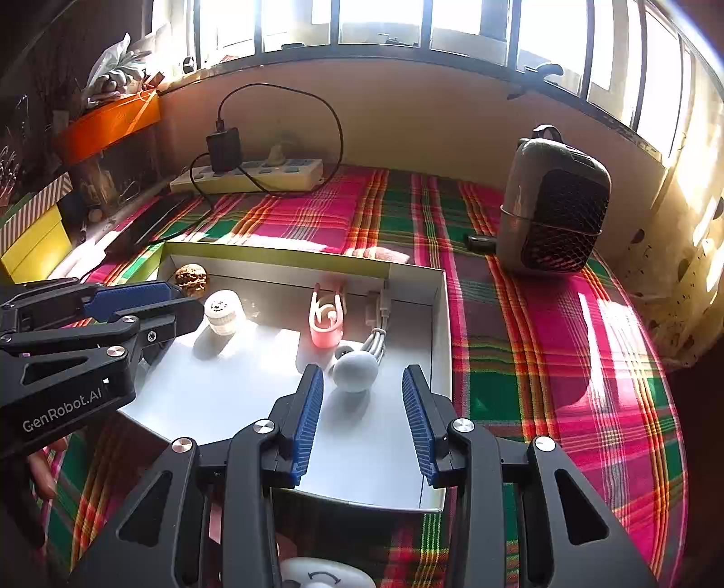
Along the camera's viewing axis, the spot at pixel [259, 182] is 348 millimetres out.
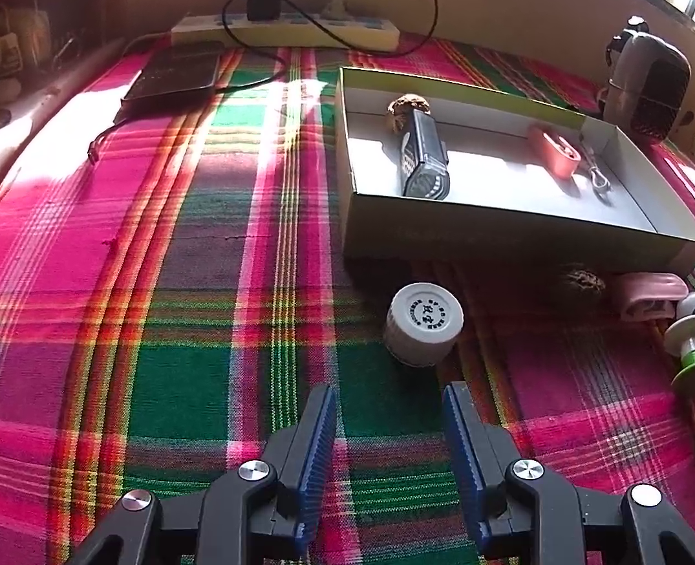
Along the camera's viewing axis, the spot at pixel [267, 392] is 133 millimetres out.
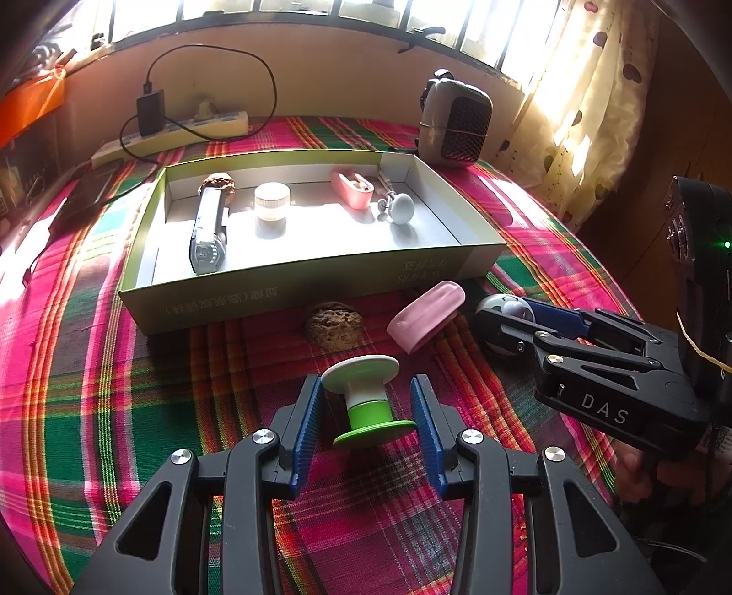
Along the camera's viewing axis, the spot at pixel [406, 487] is 106 millimetres out.
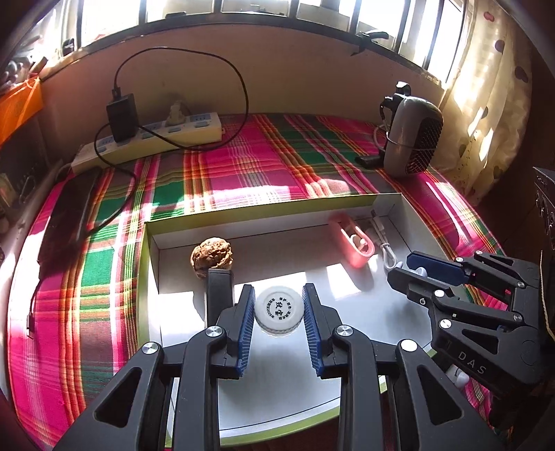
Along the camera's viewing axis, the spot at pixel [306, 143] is 318 millimetres out.
